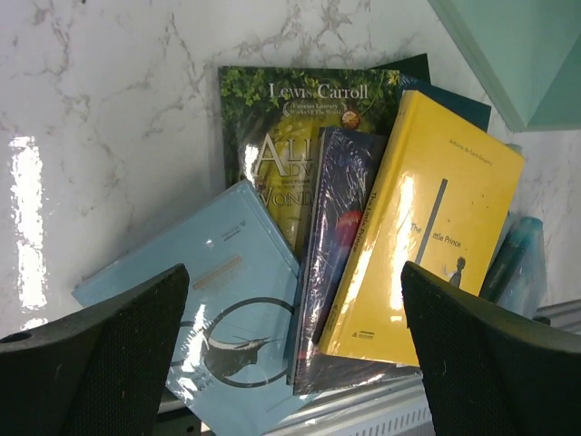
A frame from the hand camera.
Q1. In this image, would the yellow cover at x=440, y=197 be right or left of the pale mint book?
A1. right

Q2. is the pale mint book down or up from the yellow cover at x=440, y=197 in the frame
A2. down

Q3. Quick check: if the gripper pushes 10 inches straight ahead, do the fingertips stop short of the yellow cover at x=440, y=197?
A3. no

